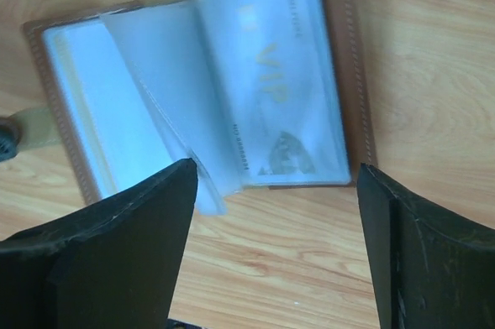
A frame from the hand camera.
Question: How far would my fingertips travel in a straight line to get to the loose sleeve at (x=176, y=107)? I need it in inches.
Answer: I estimate 2.2 inches.

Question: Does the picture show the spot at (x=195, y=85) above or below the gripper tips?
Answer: The spot at (x=195, y=85) appears above the gripper tips in the picture.

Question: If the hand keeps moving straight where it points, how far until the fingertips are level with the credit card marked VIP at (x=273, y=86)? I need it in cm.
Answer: Still 3.8 centimetres.

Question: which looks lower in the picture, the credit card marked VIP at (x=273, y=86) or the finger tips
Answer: In the picture, the finger tips appear lower than the credit card marked VIP at (x=273, y=86).

